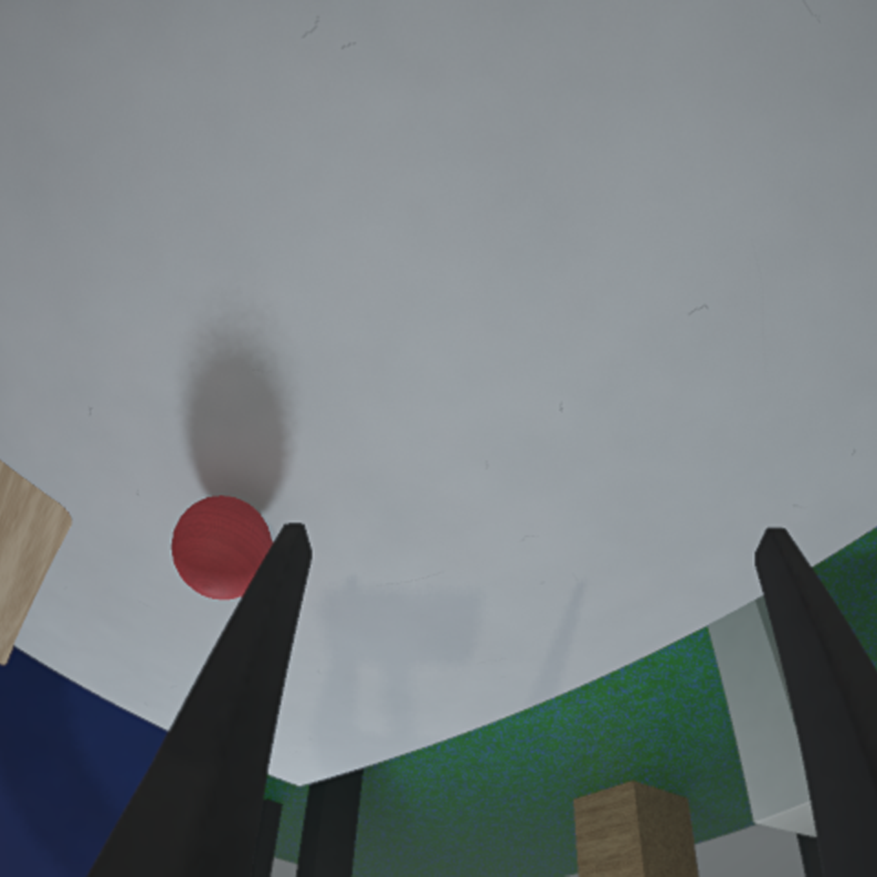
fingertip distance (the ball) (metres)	0.133
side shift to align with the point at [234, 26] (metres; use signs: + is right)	-0.077
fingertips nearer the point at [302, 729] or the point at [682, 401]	point at [682, 401]
